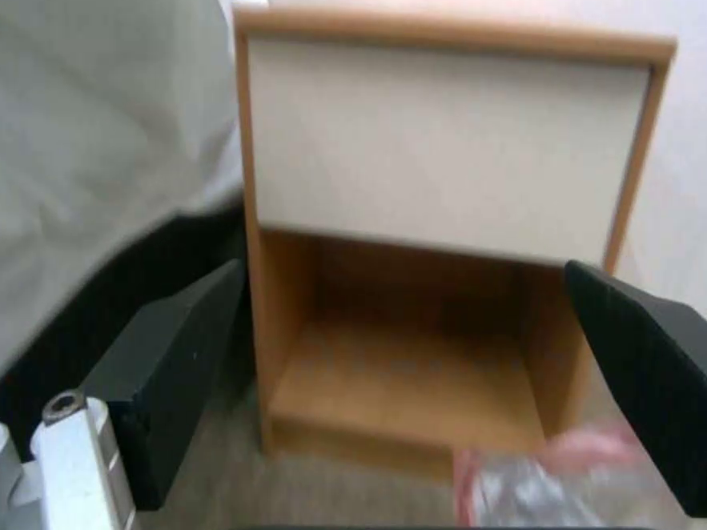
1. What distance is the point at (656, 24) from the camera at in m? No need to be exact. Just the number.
0.58
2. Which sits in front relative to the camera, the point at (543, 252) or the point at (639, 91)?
point at (639, 91)
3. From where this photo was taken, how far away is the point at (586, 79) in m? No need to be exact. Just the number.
0.33
